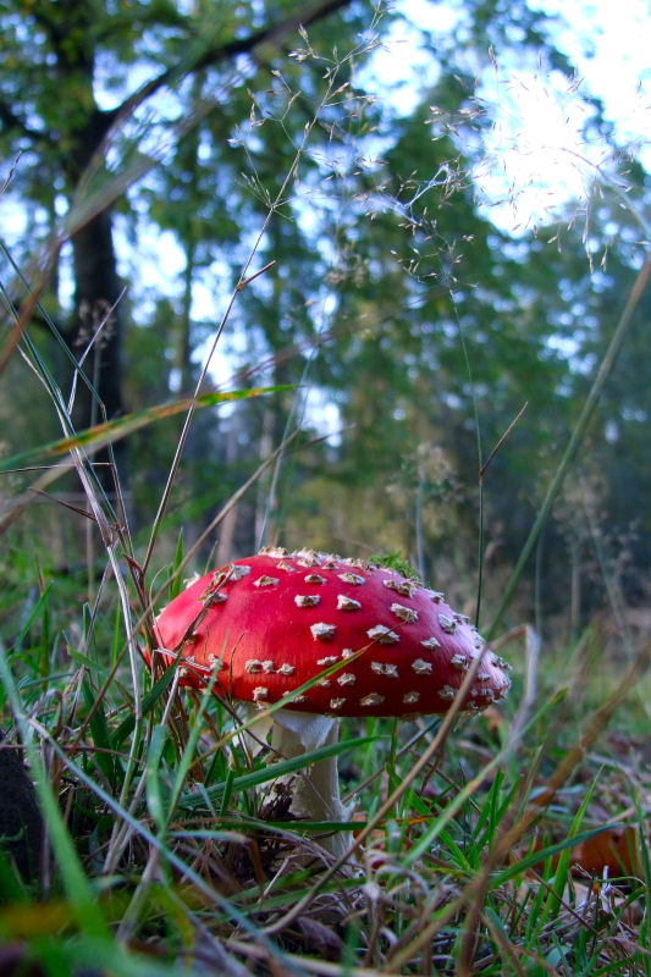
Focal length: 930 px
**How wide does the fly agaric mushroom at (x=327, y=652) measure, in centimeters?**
approximately 11.3 centimeters

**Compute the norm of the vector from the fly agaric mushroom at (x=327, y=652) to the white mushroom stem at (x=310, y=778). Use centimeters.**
approximately 6.9 centimeters

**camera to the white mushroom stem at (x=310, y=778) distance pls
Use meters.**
approximately 0.330 meters

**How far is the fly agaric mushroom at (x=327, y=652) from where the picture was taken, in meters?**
approximately 0.286 meters

